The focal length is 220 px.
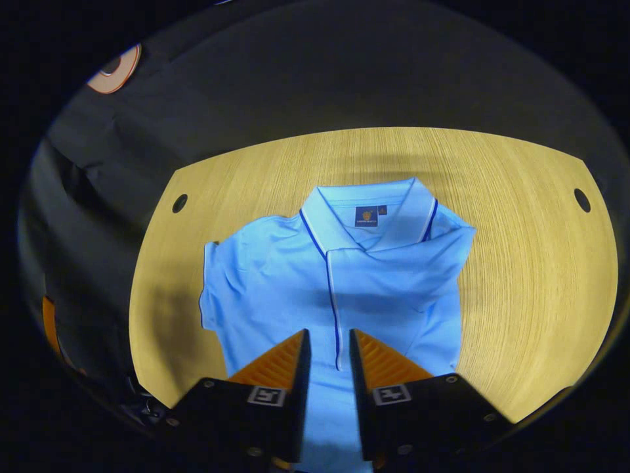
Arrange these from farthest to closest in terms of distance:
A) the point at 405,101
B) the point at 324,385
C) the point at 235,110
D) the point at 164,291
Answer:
the point at 164,291 → the point at 235,110 → the point at 405,101 → the point at 324,385

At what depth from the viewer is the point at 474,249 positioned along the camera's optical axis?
0.652ft

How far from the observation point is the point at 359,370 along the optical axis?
87 millimetres

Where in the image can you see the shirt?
[336, 289]

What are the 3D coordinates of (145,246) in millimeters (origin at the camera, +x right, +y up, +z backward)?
(-440, -24, -409)

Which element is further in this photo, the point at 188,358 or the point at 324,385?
the point at 188,358

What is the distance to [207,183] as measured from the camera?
1.358 feet

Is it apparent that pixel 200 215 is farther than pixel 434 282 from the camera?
Yes

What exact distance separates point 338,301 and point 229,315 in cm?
15.6

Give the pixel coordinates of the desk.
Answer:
(533,263)

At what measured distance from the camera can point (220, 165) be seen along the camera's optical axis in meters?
0.429

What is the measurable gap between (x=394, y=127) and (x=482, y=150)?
17.1cm

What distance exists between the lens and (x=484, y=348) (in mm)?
144

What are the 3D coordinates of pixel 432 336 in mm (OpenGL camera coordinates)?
(122, -119, -172)

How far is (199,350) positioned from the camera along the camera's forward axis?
25.5 centimetres

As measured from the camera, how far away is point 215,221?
349 mm

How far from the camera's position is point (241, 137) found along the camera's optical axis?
1.258 ft

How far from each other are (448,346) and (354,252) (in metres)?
0.164

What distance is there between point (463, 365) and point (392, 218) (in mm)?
223
